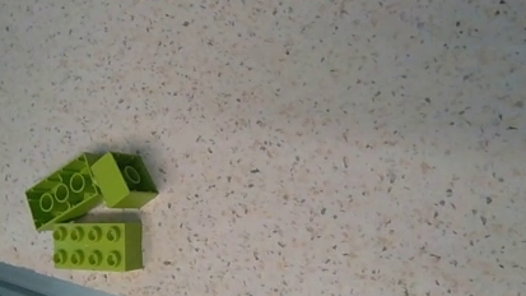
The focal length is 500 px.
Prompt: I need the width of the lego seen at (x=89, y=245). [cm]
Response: 3.1 cm.

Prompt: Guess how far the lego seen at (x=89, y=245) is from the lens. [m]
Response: 0.336 m.

